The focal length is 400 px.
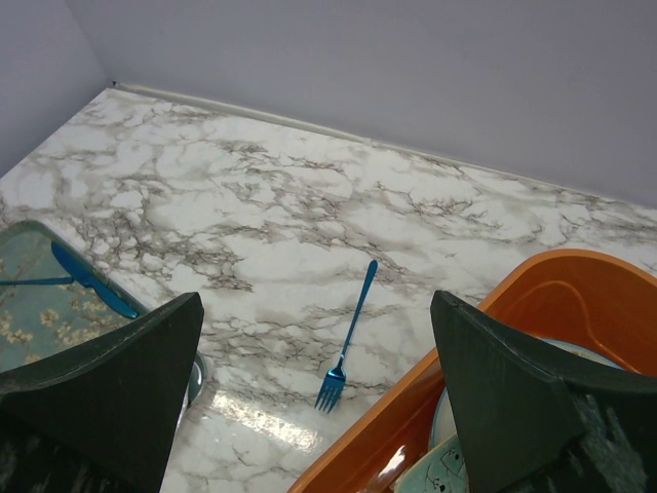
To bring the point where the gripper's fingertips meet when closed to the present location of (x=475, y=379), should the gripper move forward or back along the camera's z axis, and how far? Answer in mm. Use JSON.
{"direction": "back", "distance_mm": 46}

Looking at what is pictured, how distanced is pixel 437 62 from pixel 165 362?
1.855 ft

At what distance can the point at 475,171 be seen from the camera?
0.65 m

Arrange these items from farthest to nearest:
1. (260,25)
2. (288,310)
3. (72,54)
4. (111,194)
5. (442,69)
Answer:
(72,54), (111,194), (260,25), (442,69), (288,310)

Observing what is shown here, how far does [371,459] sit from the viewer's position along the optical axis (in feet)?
1.23

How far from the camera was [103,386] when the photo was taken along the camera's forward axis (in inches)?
3.35

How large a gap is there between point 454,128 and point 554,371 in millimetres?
615

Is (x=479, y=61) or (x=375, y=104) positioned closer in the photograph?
(x=479, y=61)

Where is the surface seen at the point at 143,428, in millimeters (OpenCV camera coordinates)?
(-48, 46, 103)

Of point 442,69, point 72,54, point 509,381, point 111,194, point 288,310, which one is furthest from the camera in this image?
point 72,54

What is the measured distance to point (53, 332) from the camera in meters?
0.52

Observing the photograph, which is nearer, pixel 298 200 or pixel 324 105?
pixel 298 200

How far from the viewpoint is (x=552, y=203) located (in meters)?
0.60

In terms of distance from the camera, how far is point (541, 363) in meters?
0.08

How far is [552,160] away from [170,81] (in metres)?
0.73

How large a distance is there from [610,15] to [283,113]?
1.677 feet

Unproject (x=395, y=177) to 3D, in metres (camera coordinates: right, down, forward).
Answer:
(0.104, -0.115, 0.650)

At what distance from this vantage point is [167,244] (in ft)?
1.98

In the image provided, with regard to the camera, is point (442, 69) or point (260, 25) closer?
point (442, 69)

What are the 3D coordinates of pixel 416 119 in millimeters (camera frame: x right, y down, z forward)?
(137, -208, 647)

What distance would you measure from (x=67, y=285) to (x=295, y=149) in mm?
409

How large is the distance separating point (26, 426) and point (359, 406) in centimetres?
42.2

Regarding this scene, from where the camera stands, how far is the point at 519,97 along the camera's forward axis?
54.7cm

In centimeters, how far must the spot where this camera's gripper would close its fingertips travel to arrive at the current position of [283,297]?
39.6

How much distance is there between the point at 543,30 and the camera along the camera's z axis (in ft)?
1.55

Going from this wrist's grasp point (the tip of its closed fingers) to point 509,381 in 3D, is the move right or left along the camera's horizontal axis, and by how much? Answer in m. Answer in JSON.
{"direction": "right", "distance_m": 0.043}

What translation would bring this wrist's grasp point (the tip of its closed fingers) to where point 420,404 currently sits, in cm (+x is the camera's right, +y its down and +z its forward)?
(9.0, 12.6, 22.8)
